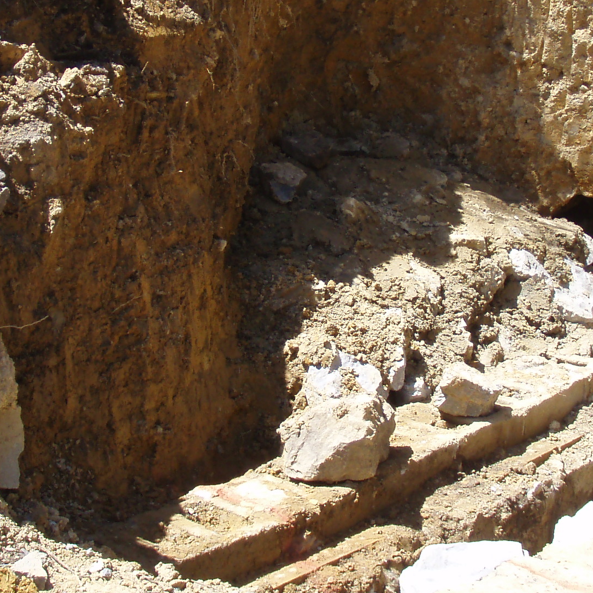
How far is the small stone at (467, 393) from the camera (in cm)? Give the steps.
Endpoints: (439, 382), (494, 407)
Actual size ≈ 22.2 cm
Apparent size = √((494 - 439)² + (407 - 382)²) = 60 px
Focal length ≈ 1210 px
Distance from the camera = focal length · actual size / apparent size = 1210 · 22.2 / 60 = 447.7 cm
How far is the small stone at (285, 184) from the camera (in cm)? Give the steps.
Endpoints: (261, 175), (306, 175)
Actual size ≈ 20.1 cm
Apparent size = 306 - 261 = 45 px
Distance from the camera = focal length · actual size / apparent size = 1210 · 20.1 / 45 = 540.5 cm
